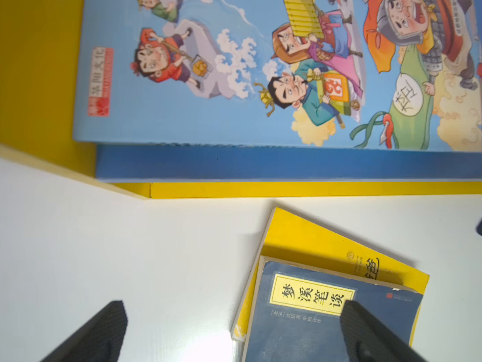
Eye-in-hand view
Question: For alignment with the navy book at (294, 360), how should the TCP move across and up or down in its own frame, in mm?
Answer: Shift 68 mm right and 179 mm down.

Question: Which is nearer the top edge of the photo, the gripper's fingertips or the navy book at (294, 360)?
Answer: The gripper's fingertips are nearer the top of the photo than the navy book at (294, 360).

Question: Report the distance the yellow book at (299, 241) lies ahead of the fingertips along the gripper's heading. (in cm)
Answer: 14.9 cm along the approach axis.

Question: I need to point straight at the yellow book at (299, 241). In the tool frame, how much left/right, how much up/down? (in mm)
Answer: Move 80 mm right and 90 mm down.

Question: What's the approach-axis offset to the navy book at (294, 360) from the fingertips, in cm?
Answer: About 7.5 cm along the axis.

